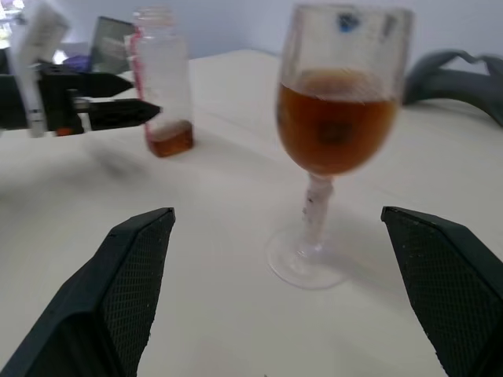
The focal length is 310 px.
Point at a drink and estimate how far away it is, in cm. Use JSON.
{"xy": [334, 119], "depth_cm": 15.2}
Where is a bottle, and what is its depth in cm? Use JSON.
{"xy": [159, 58], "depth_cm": 31.8}
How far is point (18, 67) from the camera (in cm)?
24.4
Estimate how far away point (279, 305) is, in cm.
21.7
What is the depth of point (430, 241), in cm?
7.7
